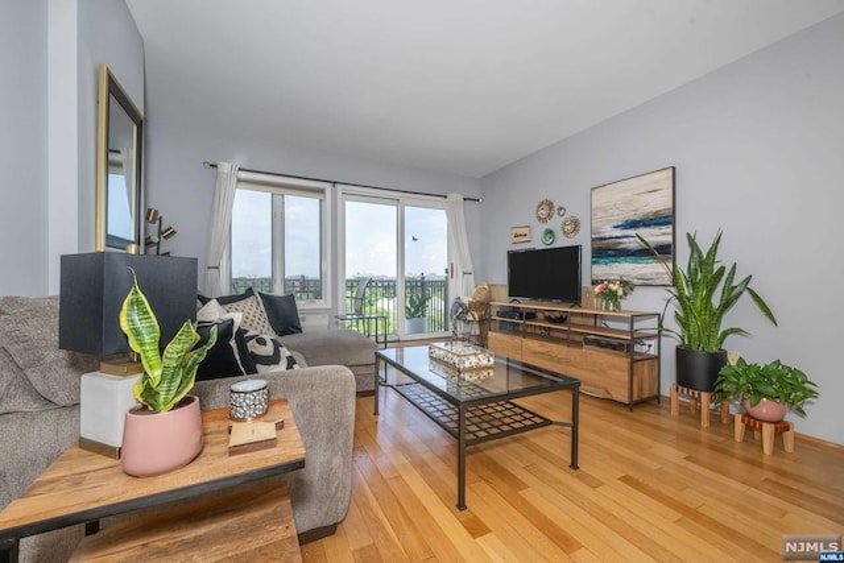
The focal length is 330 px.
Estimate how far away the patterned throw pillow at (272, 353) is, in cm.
169.3
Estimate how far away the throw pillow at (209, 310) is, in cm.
189.8
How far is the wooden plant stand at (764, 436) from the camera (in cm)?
193.3
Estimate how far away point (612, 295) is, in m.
3.028
